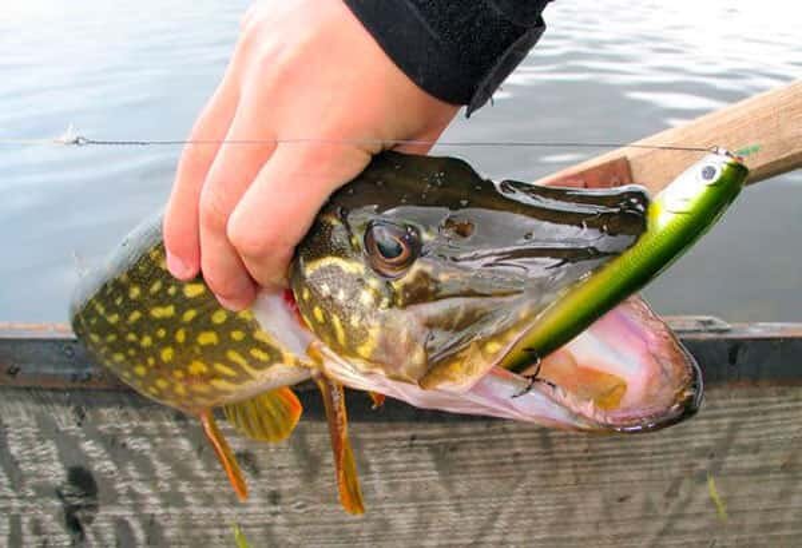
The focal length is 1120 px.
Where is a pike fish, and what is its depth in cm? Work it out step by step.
Position in the image: (419, 308)
Opposite edges: (82, 340), (723, 206)
Size in the image = √((723 − 82)² + (340 − 206)²) = 655 px
True size ≈ 27.7 cm
Distance = focal length × true size ÷ size in the image = 1120 × 27.7 ÷ 655 = 47.4 cm
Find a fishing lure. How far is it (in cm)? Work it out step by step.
Position in the image: (643, 255)
Opposite edges: (507, 368), (739, 162)
Size in the image = √((739 − 507)² + (368 − 162)²) = 310 px
True size ≈ 11.6 cm
Distance = focal length × true size ÷ size in the image = 1120 × 11.6 ÷ 310 = 41.9 cm
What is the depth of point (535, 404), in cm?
45.5
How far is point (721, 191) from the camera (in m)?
0.40
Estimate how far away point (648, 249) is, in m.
0.42
